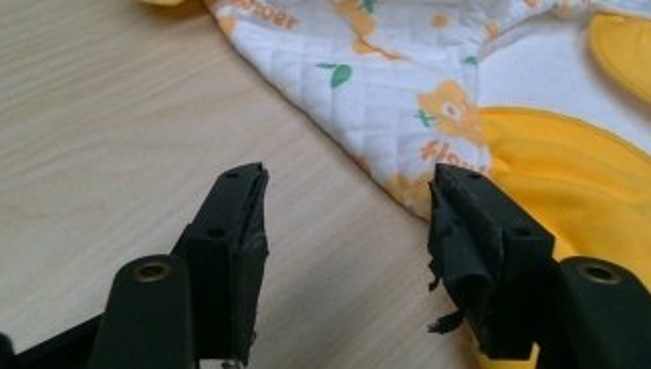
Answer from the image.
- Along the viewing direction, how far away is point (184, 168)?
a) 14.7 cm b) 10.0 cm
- a)
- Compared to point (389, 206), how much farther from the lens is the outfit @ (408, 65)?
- 2.3 cm
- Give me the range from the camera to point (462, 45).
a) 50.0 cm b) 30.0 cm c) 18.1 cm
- c)
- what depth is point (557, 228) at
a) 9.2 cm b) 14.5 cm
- b)
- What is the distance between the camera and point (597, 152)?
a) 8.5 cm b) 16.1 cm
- b)
